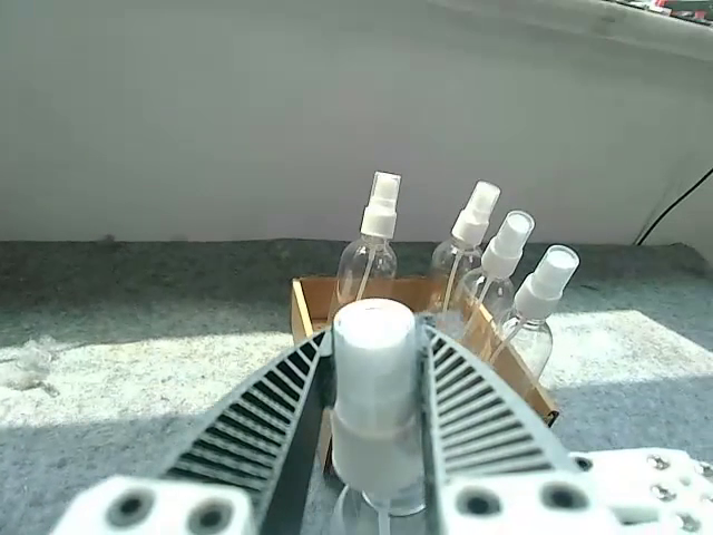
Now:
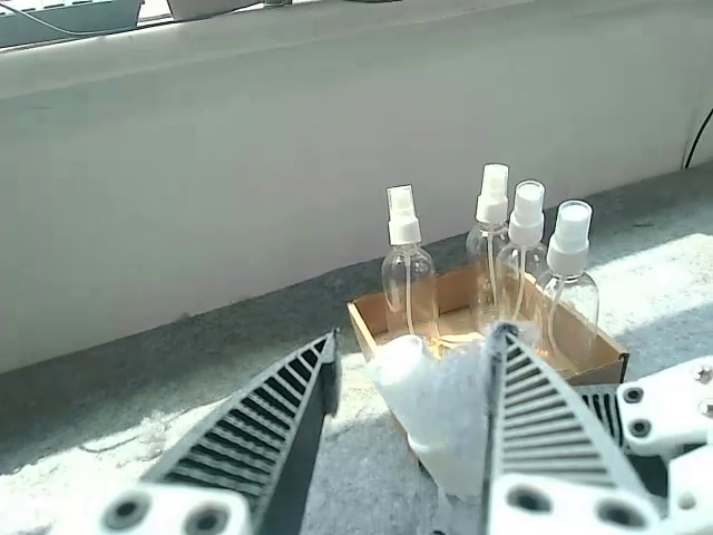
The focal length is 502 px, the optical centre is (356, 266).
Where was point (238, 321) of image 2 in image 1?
[167, 263]
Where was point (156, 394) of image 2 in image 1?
[53, 317]
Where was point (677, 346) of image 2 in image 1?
[597, 415]
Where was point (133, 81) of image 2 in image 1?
out of view
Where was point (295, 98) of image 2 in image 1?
[301, 47]
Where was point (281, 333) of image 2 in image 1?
[211, 289]
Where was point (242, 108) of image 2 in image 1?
[241, 37]
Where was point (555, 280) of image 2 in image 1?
[515, 320]
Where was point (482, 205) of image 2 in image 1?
[462, 221]
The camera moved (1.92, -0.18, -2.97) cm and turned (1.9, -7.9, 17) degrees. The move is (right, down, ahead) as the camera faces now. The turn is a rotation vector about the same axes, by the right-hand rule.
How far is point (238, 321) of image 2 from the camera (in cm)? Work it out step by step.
Same point in image 1: (167, 263)
Lens distortion: small
Without the rotation = (167, 263) rotated by (-1.9, 7.9, -17) degrees = (251, 323)
Shift in x = 251 - 238 = 13 px
Pixels from centre = 251 - 356 = -105 px
Depth = (focal length × move right - pixels from centre × move ahead) / shift = (502 × 1.92 - (-105) × (-2.97)) / 13 = (963.84 - 311.85) / 13 = 651.99 / 13 = 50.2 cm
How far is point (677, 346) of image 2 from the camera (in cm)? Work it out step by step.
Same point in image 1: (597, 415)
Lens distortion: small
Without the rotation = (597, 415) rotated by (-1.9, 7.9, -17) degrees = (731, 351)
Shift in x = 731 - 677 = 54 px
Pixels from centre = 731 - 356 = 375 px
Depth = (focal length × move right - pixels from centre × move ahead) / shift = (502 × 1.92 - 375 × (-2.97)) / 54 = (963.84 - (-1113.75)) / 54 = 2077.59 / 54 = 38.5 cm
